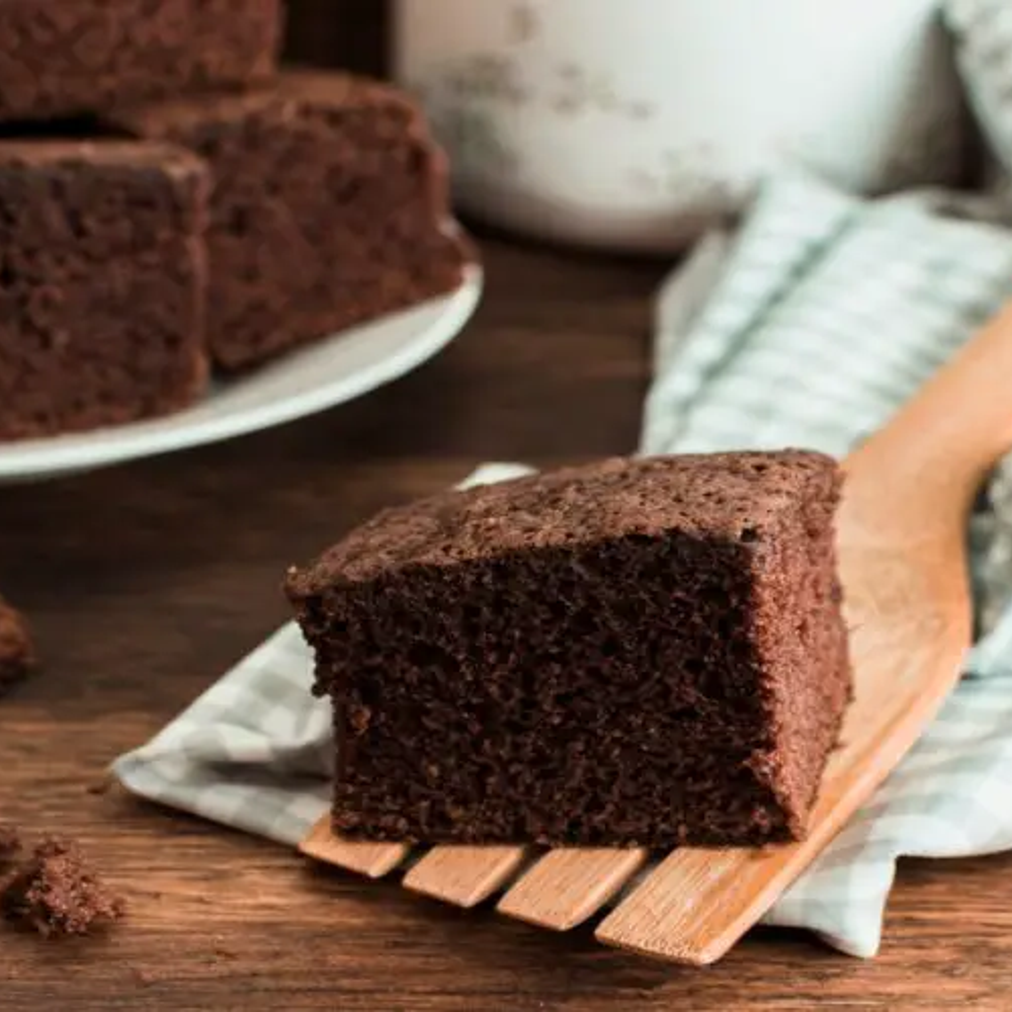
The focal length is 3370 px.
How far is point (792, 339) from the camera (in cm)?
56.7
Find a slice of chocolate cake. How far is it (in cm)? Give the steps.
Location: (587, 654)
Opposite edges: (316, 691), (838, 618)
Apparent size = √((838 − 316)² + (691 − 618)²) = 527 px
True size ≈ 6.5 cm
Depth = focal length × true size / apparent size = 3370 × 6.5 / 527 = 41.6 cm
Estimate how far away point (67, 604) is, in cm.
49.5
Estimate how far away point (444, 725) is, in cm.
42.3
